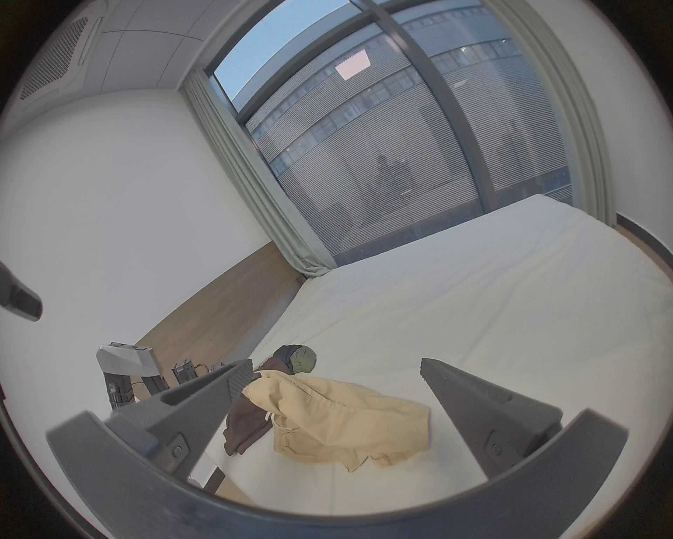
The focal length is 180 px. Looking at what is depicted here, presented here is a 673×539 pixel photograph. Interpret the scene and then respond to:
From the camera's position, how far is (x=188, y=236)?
989 millimetres

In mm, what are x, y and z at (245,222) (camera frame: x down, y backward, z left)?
(-398, -1389, 744)

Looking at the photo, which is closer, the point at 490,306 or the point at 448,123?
the point at 490,306

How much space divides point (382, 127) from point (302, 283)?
138.9 cm

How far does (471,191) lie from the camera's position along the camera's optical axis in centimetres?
103.7

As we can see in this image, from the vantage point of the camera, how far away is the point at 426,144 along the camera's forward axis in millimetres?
997

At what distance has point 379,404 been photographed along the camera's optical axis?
0.383 metres

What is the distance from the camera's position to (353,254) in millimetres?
1587

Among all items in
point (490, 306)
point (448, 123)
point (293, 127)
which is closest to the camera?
point (490, 306)

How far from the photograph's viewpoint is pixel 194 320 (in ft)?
2.806

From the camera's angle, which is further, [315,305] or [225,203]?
[225,203]

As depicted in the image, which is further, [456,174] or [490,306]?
[456,174]

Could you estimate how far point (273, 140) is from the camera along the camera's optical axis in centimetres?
127.9

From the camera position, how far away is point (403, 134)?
101.2 cm

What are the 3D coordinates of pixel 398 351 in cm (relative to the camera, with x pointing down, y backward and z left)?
(25.4, -53.2, -20.1)

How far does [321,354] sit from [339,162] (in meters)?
1.275

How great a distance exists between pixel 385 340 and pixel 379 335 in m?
0.036

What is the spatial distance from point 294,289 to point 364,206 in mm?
883

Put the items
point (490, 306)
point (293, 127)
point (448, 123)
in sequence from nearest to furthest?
1. point (490, 306)
2. point (448, 123)
3. point (293, 127)

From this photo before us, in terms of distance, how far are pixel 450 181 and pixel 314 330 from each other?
130.4 centimetres

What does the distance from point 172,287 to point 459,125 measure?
6.425 feet

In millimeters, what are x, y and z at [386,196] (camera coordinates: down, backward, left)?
(-550, -1271, -383)

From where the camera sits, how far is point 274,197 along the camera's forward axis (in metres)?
1.324
